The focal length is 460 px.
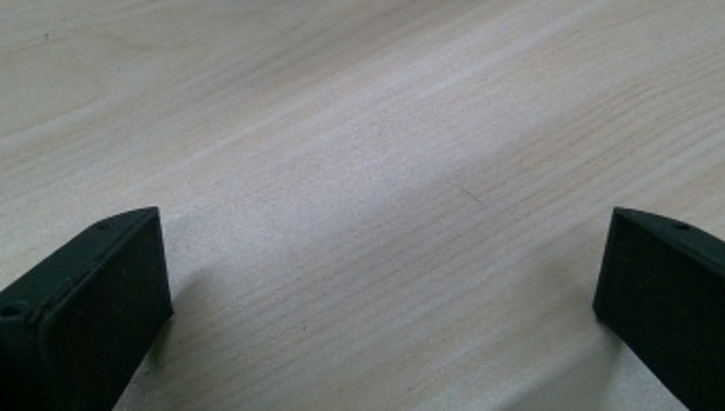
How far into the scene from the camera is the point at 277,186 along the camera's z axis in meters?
0.111

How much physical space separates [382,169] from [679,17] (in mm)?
104

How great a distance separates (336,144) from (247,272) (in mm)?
39

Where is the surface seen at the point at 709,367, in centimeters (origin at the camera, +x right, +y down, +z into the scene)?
(4.9, 2.3, 6.7)

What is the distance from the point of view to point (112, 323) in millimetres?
66

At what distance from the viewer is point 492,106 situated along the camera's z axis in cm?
12.3

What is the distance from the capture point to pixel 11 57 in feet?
0.414

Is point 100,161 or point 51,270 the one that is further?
point 100,161

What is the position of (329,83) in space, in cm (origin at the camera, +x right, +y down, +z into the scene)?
(-0.9, -3.4, 12.5)

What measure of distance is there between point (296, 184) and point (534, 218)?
0.057 meters

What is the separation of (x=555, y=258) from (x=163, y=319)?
0.086 m

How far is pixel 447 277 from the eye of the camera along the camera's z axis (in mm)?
102

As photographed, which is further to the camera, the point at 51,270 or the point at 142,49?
the point at 142,49

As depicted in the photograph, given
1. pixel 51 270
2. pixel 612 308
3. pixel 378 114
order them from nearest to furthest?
pixel 51 270 < pixel 612 308 < pixel 378 114

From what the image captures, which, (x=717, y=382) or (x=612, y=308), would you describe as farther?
(x=612, y=308)

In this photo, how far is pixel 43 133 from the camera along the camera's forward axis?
11.5 centimetres

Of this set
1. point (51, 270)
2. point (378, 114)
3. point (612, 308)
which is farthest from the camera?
point (378, 114)

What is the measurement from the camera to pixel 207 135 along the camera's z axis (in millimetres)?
116

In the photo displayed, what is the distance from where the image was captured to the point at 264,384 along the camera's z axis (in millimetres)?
91

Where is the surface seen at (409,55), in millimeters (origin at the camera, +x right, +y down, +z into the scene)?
(13, -42, 130)

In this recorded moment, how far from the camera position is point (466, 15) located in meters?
0.137

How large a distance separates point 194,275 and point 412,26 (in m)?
0.092

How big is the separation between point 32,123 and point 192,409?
8.7cm
